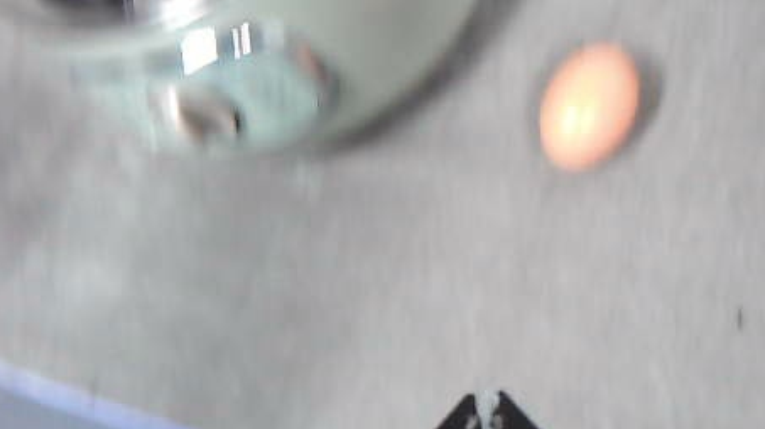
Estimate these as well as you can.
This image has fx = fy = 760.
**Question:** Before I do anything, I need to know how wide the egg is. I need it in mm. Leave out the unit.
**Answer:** 46

